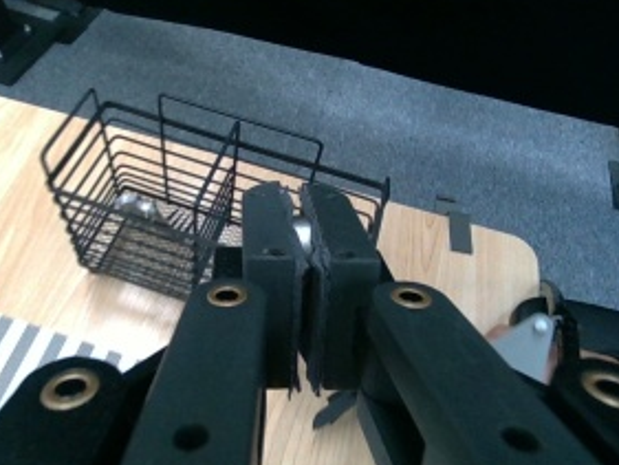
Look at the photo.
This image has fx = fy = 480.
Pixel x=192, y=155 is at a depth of 0.46 m.
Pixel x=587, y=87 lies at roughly 1.14 m from the camera.
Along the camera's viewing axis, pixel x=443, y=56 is 1.16 m out.
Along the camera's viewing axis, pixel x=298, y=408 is 0.35 m out.
